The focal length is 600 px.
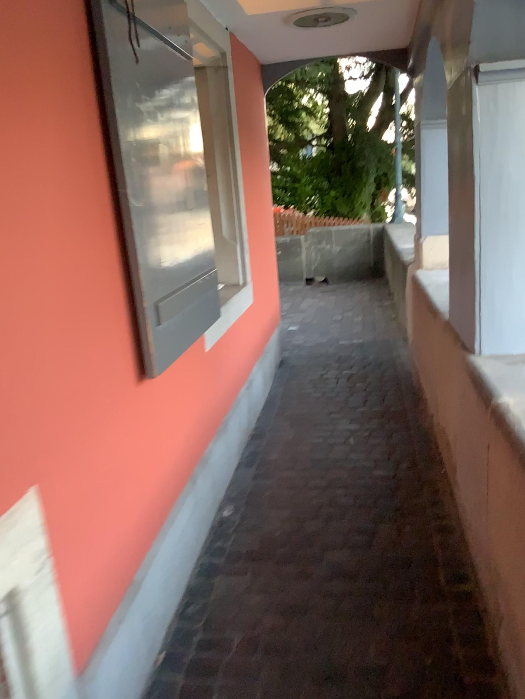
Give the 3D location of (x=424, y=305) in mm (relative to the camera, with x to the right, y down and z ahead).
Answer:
(795, -218, 2911)

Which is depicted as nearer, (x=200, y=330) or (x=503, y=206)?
(x=503, y=206)

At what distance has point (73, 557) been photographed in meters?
1.40

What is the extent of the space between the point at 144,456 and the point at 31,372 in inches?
27.4

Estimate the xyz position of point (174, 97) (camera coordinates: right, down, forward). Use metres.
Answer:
(-0.31, -0.91, 2.12)

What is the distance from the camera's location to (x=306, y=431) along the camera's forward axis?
338cm

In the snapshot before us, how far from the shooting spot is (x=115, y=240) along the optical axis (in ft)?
5.45

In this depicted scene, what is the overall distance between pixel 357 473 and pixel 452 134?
5.10 ft

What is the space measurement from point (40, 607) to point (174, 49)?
6.17ft

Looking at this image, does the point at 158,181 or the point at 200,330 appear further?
the point at 200,330

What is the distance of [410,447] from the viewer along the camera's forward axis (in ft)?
9.99

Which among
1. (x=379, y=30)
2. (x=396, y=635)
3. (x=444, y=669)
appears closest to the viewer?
(x=444, y=669)

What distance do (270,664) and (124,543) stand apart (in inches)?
21.8

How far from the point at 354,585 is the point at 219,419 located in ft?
3.59

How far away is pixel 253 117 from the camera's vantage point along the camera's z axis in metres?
3.58

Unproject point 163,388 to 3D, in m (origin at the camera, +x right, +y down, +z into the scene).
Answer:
(-0.34, 0.14, 2.06)

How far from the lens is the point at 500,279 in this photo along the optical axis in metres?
1.92

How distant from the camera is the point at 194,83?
237cm

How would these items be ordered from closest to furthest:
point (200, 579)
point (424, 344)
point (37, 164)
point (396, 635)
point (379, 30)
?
point (37, 164), point (396, 635), point (200, 579), point (424, 344), point (379, 30)

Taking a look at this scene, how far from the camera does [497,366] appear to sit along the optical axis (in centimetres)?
183

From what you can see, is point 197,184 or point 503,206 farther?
point 197,184

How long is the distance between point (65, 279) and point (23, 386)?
306 millimetres

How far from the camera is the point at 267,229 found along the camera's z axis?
4.53 meters
